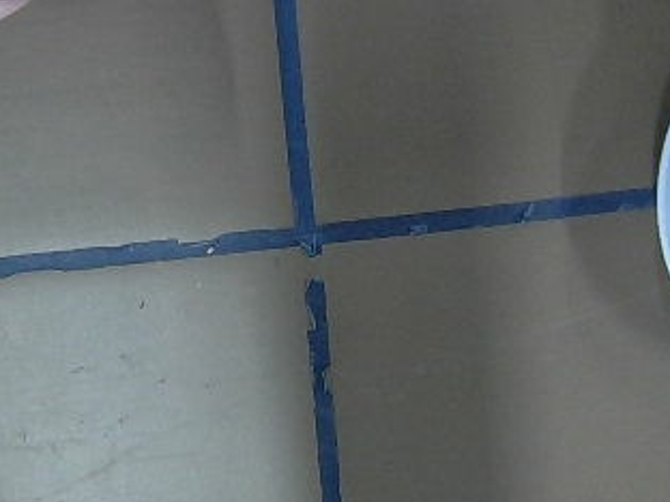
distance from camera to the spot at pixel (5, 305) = 47.2 cm
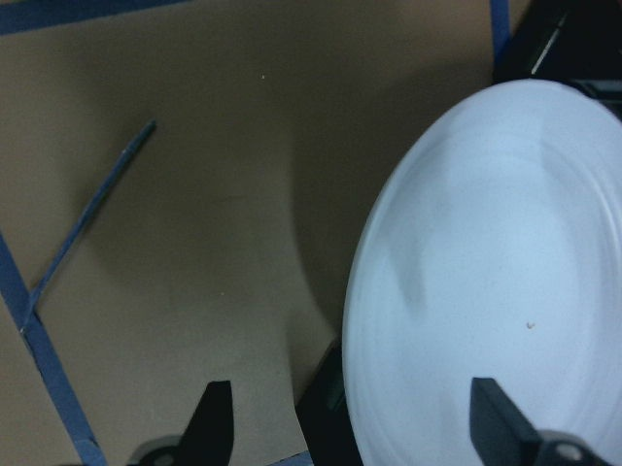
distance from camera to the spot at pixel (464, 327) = 20.1 cm
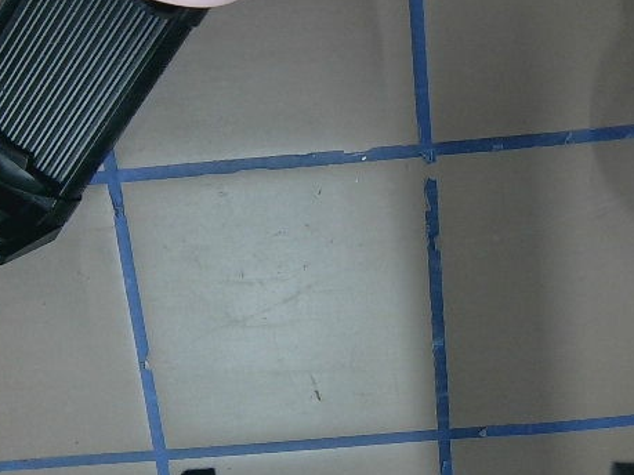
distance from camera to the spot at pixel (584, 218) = 48.2 cm
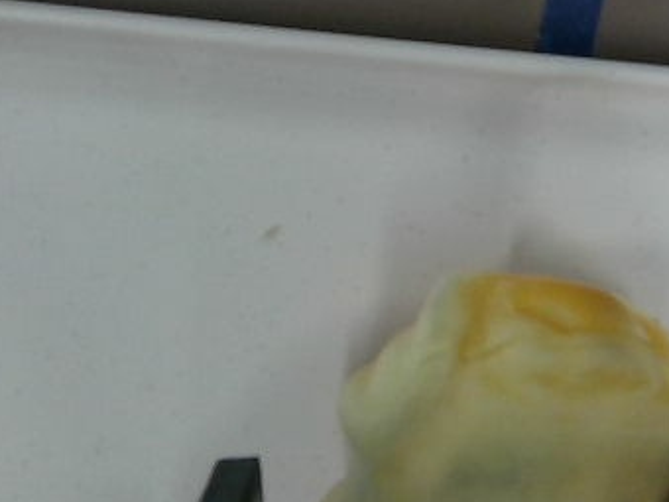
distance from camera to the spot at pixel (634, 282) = 16.6 cm
